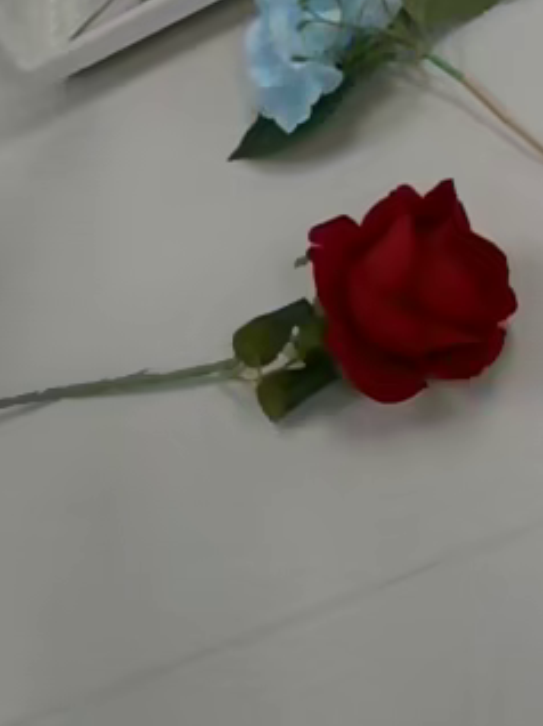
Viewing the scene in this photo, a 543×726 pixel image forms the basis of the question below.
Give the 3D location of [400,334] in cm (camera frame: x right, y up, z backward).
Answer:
(5.4, 1.3, -38.9)

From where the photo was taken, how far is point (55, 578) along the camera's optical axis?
441mm

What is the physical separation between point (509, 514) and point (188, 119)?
36.1cm

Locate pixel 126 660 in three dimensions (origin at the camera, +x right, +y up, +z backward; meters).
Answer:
(-0.064, -0.130, -0.402)

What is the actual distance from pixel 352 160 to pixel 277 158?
0.052m

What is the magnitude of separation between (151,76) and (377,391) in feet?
1.208

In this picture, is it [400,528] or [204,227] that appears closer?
[400,528]

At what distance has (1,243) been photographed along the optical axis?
615 mm

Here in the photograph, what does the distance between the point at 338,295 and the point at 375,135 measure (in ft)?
0.550

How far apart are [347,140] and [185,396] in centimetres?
18.7

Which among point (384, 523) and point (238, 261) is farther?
point (238, 261)

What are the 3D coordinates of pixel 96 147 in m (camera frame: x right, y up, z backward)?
(-0.127, 0.158, -0.636)

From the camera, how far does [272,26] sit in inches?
20.63

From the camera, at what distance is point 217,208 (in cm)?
54.6

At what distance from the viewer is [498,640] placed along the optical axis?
352mm

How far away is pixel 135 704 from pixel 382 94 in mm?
369

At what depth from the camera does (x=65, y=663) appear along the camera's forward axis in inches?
16.26

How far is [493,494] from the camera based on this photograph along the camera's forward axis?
38.3 cm

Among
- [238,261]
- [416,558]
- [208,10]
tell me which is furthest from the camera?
[208,10]

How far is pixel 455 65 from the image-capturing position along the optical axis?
1.764 feet

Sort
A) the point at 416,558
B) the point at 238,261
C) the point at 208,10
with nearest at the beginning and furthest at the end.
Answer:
the point at 416,558 < the point at 238,261 < the point at 208,10

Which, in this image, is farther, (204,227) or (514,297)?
(204,227)

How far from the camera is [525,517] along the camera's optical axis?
0.374 meters
